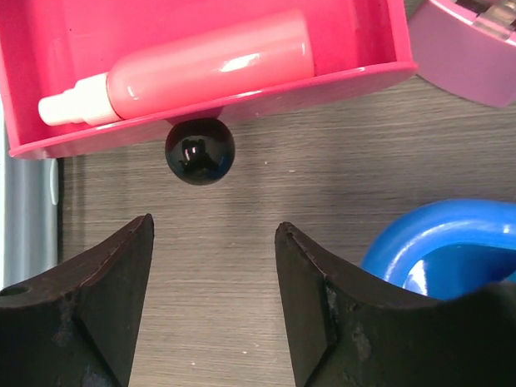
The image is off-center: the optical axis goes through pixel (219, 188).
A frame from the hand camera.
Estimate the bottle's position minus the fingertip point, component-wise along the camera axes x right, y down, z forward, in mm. (14, -68, -9)
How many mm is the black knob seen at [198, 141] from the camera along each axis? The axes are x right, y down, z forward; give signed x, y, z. (-9, -19, 147)
